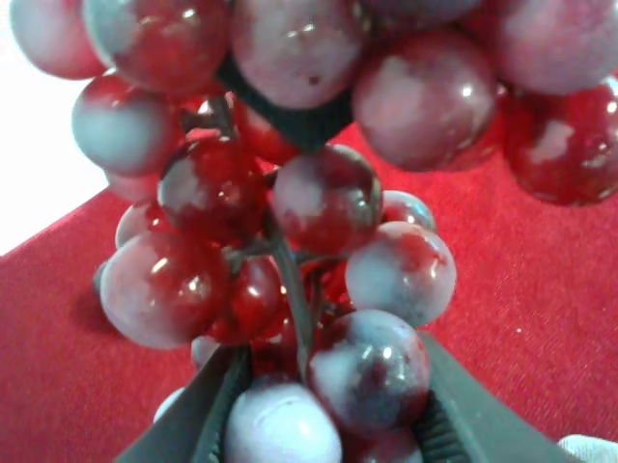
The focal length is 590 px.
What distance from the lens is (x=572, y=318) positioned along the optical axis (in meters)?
0.393

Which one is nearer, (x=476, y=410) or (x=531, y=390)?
(x=476, y=410)

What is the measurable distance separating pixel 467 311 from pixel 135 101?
1.099 feet

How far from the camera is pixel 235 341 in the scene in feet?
0.341

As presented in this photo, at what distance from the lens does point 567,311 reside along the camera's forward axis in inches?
15.63

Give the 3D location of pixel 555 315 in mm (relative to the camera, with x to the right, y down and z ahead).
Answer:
(162, 55, 394)

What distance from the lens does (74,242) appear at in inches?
16.33

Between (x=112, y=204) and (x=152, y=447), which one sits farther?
(x=112, y=204)

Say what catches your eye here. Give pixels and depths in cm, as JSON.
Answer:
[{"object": "grapes", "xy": [319, 203], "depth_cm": 9.1}]

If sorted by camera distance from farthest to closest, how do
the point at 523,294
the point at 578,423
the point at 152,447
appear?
the point at 523,294 > the point at 578,423 > the point at 152,447

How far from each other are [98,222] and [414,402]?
0.379 m

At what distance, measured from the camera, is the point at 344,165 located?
3.68 inches

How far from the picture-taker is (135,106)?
0.093 metres

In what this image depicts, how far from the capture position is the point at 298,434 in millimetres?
82

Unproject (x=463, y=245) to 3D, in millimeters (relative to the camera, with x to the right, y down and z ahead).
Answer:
(110, 9, 428)

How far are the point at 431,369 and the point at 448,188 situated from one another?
385 millimetres

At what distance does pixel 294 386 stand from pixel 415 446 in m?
0.022

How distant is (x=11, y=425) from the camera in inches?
13.08
